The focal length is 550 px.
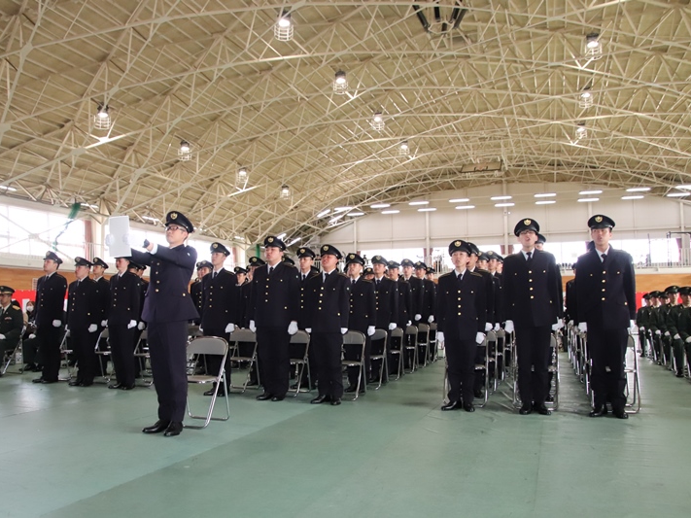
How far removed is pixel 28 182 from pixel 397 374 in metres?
19.4

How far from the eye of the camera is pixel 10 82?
15954mm

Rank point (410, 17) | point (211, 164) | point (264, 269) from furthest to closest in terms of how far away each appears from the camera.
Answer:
point (211, 164) > point (410, 17) > point (264, 269)

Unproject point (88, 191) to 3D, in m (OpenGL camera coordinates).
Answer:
(-11.05, 2.89, -23.51)

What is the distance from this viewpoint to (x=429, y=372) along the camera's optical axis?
388 inches

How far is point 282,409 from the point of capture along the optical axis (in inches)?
242

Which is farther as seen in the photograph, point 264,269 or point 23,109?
point 23,109

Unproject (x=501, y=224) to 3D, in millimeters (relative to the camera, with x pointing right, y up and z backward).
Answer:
(9919, 2157, -35480)

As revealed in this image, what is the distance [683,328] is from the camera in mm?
9334

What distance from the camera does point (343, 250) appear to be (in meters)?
39.3

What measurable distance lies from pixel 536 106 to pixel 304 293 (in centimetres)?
2011

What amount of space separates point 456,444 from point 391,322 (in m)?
4.04

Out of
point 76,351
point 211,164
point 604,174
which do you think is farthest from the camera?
point 604,174

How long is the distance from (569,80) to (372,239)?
19.6 m

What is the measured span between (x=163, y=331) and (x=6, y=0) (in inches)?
511

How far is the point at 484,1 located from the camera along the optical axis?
1665 cm

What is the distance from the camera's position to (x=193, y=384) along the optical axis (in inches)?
340

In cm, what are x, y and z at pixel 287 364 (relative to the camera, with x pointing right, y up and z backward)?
(-73, -132, -690)

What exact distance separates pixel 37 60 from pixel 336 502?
55.4 ft

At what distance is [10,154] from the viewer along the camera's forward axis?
20.2 metres

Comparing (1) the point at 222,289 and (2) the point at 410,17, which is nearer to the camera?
(1) the point at 222,289

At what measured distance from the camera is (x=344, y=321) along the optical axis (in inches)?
264

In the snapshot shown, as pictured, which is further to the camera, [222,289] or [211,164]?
[211,164]
